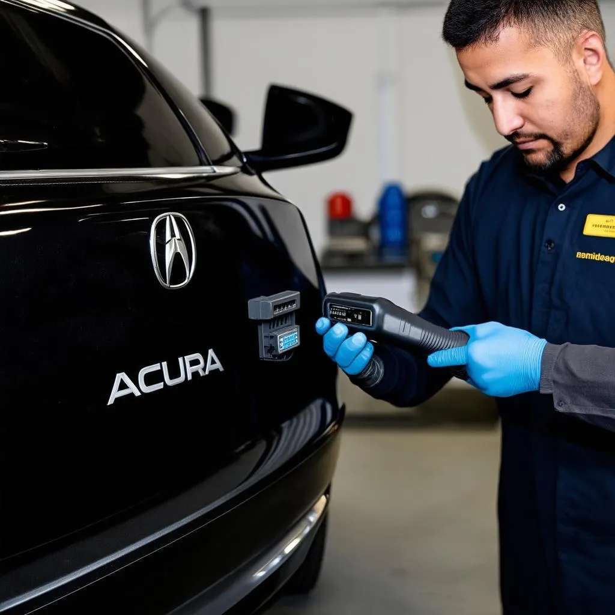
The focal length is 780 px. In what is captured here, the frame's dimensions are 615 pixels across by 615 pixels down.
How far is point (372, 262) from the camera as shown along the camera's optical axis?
4145mm

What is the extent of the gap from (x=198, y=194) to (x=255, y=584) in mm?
607

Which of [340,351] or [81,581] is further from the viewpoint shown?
[340,351]

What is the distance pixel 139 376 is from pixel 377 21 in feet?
14.0

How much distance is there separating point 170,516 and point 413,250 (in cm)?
375

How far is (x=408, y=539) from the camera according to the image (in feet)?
8.64

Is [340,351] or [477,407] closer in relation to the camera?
[340,351]

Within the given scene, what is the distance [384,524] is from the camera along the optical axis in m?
2.77

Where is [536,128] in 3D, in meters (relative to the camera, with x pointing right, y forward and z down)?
(0.41, 1.40, -0.32)

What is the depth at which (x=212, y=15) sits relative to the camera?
16.0 ft

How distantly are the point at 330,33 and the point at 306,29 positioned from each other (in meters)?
0.15

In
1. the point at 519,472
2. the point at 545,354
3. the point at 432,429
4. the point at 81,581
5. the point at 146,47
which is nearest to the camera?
the point at 81,581

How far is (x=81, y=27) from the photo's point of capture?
1.34 metres

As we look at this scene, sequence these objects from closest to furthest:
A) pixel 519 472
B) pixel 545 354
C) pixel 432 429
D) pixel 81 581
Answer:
pixel 81 581 < pixel 545 354 < pixel 519 472 < pixel 432 429

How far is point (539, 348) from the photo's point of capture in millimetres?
1279

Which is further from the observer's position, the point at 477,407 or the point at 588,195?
the point at 477,407

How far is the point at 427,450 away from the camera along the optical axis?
357 cm

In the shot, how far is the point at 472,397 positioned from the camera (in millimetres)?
4449

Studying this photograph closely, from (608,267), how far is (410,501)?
181 centimetres

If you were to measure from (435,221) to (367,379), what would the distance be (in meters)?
3.49

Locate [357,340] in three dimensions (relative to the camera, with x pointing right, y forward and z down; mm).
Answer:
(86, 1324, 57)

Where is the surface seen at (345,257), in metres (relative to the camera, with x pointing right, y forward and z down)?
(0.21, 4.31, -0.28)

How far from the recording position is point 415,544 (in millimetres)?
2592
